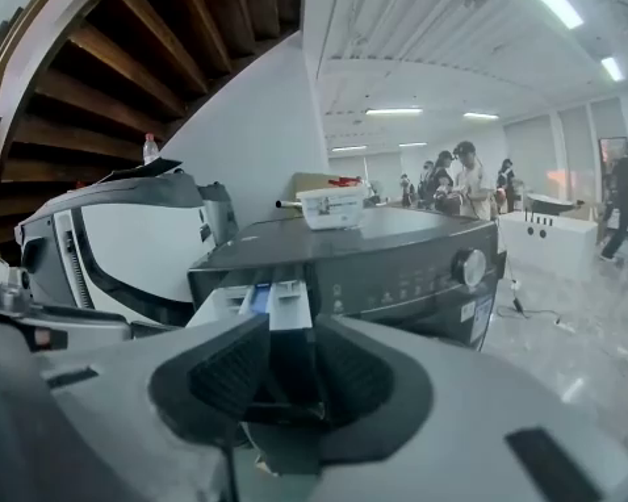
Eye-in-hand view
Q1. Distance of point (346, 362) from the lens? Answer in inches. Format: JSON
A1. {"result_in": 3.3}

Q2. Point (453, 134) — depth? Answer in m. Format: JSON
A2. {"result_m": 4.109}

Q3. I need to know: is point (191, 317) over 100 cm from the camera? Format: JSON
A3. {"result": false}

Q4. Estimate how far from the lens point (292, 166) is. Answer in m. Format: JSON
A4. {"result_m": 1.571}

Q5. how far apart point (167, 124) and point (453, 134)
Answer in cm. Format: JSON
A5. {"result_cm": 603.6}

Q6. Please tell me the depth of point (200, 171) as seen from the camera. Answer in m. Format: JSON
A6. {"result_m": 1.377}

